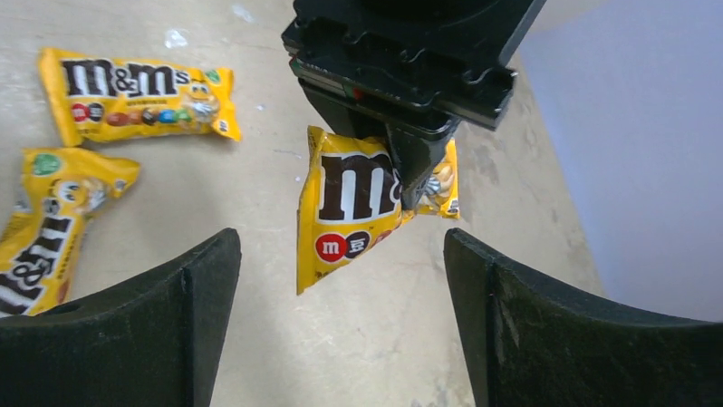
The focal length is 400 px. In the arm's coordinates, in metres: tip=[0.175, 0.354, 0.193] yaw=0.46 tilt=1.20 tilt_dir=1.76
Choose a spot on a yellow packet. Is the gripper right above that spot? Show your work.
Yellow packet: pixel (119, 98)
Going straight down, the gripper lands at: (341, 235)
Error right in the picture ≈ -0.071 m
Error up in the picture ≈ 0.107 m
Picture right, in the arm's axes = (cos(yaw), sin(yaw)) = (cos(0.46), sin(0.46)) = (0.896, 0.444)
Picture up, in the arm's axes = (-sin(yaw), cos(yaw)) = (-0.444, 0.896)
Move = error right * picture right + error up * picture up = -0.071 * (0.896, 0.444) + 0.107 * (-0.444, 0.896) = (-0.111, 0.064) m
New position = tip + move = (0.175, 0.354) + (-0.111, 0.064) = (0.064, 0.418) m
Length of the move = sqrt((-0.111)^2 + 0.064^2) = 0.128 m
Lined up (within 0.02 m)? 0.128 >= 0.02, so no
